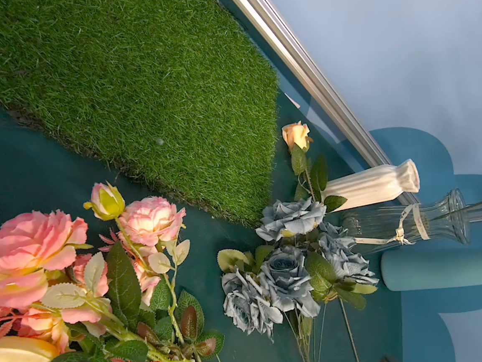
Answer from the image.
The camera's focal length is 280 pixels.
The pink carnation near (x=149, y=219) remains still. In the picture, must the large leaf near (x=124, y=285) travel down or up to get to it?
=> Up.
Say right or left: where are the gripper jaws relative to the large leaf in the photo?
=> Right.
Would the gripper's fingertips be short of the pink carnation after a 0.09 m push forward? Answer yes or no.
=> Yes.
